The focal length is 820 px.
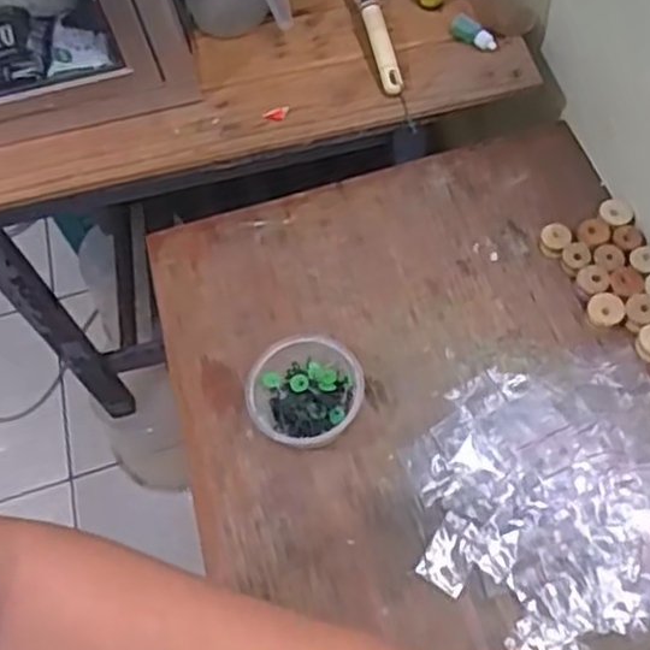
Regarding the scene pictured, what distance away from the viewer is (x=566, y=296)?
2.641 feet

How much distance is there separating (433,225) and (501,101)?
16.4 centimetres

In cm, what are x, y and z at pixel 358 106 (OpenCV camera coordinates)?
(3.5, -23.3, 85.1)

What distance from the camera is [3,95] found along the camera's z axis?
83.1 cm

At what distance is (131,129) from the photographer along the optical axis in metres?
0.877

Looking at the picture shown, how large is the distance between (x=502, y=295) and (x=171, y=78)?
417mm

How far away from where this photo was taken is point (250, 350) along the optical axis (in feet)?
2.748

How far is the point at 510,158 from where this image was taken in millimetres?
909

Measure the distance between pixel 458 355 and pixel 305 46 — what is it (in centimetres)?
39.6

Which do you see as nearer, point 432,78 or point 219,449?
point 219,449

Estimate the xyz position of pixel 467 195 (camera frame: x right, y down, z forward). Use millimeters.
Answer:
(158, -143, 887)

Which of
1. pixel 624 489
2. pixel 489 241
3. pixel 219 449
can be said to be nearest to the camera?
pixel 624 489

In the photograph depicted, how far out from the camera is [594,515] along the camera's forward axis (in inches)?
27.70

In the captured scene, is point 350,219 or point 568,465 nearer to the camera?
point 568,465

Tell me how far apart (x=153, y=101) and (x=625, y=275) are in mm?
523

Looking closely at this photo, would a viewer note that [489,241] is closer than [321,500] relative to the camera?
No

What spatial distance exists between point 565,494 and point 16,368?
1260 millimetres

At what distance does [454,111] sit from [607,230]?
0.687ft

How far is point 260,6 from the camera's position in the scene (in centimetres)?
91.7

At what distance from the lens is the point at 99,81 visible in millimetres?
834

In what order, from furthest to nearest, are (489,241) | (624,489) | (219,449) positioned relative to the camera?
(489,241) > (219,449) > (624,489)

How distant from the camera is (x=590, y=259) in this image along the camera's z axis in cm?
81.2

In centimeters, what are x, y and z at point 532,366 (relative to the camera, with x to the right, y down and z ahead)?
(20.1, 3.9, 79.1)
